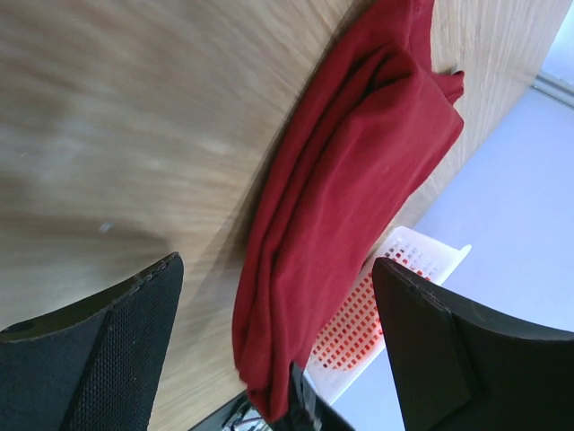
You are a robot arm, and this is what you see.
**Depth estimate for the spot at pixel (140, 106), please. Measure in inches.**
3.8 in

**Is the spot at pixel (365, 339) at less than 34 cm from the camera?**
No

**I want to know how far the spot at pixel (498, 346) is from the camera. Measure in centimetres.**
6.4 cm

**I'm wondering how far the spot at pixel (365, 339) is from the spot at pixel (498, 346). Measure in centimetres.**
51.2 cm

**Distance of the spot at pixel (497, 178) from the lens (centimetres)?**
73.8 cm

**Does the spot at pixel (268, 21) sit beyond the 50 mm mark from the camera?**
Yes

